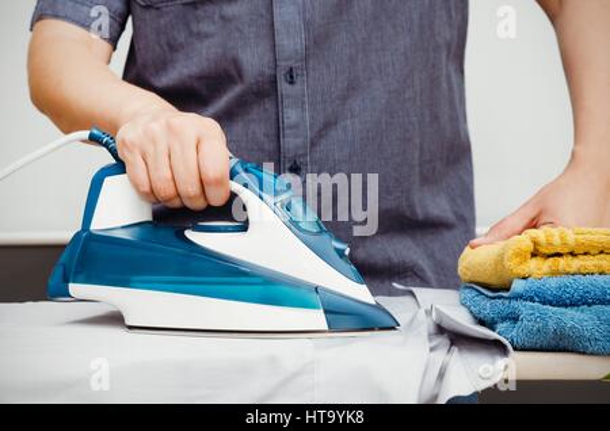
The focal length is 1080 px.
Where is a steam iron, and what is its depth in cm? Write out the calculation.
Position in the image: (216, 262)
Opposite edges: (69, 243), (392, 316)
Apparent span = sqrt((392 - 69)**2 + (316 - 243)**2) = 331 px
True span ~ 27.5 cm
Depth = focal length * true span / apparent span = 1080 * 27.5 / 331 = 89.7 cm
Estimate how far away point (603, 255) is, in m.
0.884
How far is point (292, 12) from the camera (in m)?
1.074
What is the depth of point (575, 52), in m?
1.095
